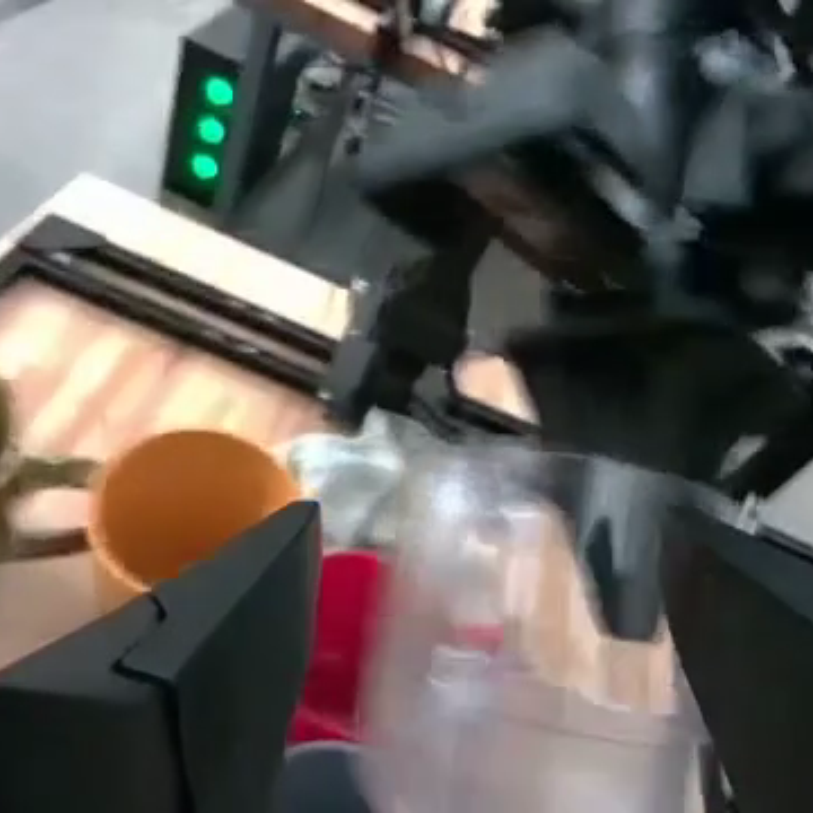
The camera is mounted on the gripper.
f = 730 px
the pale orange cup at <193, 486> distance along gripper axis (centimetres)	19
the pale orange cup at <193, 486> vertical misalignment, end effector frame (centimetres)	down 8
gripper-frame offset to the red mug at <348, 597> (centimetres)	left 5 / down 14 / forward 19
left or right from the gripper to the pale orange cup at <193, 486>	left
